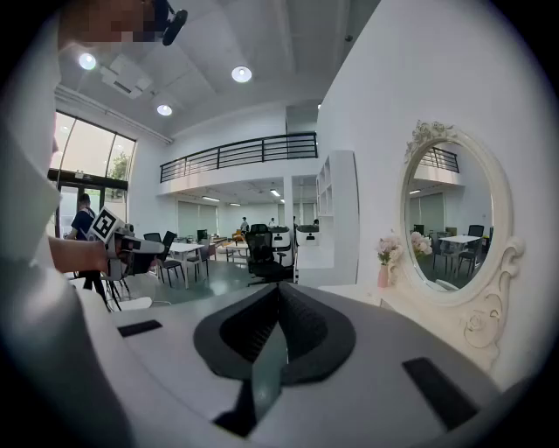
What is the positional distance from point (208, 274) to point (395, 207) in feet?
11.11

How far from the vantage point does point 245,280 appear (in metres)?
2.59

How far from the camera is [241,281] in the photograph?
2556mm

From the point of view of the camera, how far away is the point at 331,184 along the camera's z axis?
1.20 m

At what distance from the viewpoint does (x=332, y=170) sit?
1.19 meters

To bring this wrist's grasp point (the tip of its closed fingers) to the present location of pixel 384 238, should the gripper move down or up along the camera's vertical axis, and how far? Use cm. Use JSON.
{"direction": "down", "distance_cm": 3.3}

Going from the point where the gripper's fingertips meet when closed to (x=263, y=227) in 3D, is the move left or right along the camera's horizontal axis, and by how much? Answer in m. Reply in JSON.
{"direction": "left", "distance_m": 0.314}

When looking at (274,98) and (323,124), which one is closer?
(323,124)

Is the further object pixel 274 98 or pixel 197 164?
pixel 197 164

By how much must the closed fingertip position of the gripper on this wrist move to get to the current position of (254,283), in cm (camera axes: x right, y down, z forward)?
(-48.3, 112.8, 226.9)

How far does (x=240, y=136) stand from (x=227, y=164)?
101.1 cm

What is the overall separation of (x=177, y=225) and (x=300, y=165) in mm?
6129

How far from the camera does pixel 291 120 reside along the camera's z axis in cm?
376.6

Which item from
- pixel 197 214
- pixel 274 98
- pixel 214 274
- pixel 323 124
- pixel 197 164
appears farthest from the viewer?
pixel 197 214

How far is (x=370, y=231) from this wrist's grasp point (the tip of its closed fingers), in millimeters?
1107

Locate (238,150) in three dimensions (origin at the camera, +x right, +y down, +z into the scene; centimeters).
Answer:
(-135.3, -225.0, 386.0)

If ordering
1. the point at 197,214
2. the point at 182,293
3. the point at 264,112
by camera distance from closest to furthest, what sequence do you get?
the point at 182,293, the point at 264,112, the point at 197,214

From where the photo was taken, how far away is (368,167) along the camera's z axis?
0.90 metres

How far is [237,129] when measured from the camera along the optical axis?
3844 mm

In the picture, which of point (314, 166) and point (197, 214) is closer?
point (314, 166)

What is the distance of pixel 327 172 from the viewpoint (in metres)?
1.45

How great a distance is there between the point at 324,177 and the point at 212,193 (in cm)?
489.2

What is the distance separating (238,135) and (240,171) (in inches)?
55.47

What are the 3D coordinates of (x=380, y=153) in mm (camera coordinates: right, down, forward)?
(659, -445, 696)

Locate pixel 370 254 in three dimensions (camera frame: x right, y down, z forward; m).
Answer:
(0.726, 0.265, 0.929)

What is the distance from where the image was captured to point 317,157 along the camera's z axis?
136.83 inches

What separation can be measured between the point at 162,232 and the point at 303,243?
605.6 centimetres
